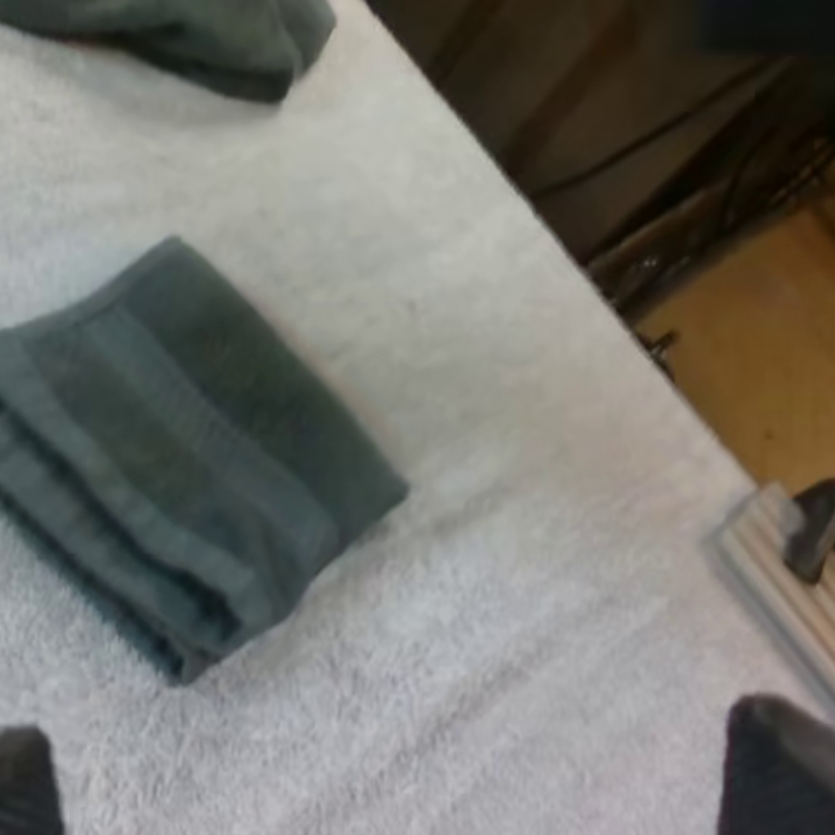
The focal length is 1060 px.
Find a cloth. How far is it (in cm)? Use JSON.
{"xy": [242, 47], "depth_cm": 55.4}
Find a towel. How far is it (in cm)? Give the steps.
Position in the image: (164, 447)
Opposite edges: (42, 318), (304, 592)
Apparent span = √((304 − 42)² + (592 − 318)²) = 379 px
Physical span ≈ 15.6 cm
Depth = focal length × physical span / apparent span = 1060 × 15.6 / 379 = 43.6 cm
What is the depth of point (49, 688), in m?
0.38
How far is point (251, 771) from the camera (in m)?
0.41
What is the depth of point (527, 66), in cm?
86.3
